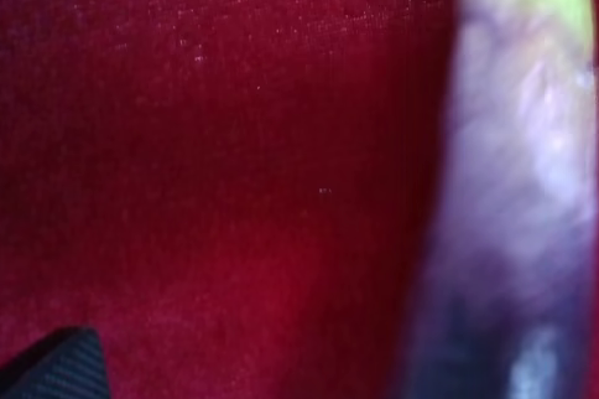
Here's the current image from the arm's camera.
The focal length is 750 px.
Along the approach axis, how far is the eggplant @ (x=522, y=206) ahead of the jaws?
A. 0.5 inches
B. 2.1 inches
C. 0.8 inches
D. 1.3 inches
B.
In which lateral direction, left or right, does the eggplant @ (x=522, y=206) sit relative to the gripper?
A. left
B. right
B.
